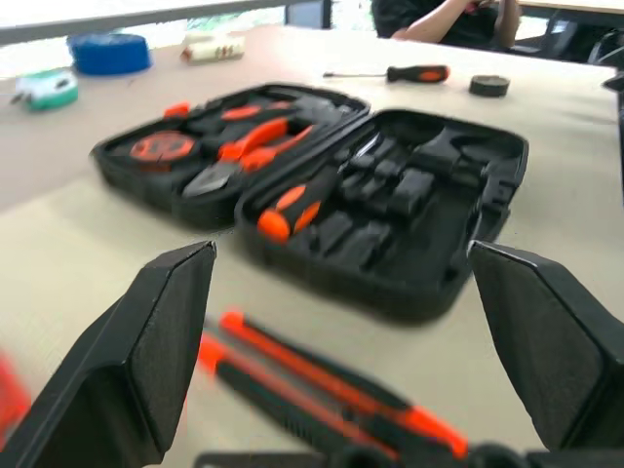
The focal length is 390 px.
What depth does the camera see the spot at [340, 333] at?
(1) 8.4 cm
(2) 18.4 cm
(2)
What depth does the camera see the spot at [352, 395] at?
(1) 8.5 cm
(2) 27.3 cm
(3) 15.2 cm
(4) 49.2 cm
(3)
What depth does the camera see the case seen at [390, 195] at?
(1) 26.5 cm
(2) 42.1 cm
(1)
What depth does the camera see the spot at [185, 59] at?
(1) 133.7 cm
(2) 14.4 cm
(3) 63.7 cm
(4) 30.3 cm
(3)
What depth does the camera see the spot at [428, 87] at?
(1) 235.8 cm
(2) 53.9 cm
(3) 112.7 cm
(2)
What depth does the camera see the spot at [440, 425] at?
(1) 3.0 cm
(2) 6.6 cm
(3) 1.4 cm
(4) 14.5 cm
(4)
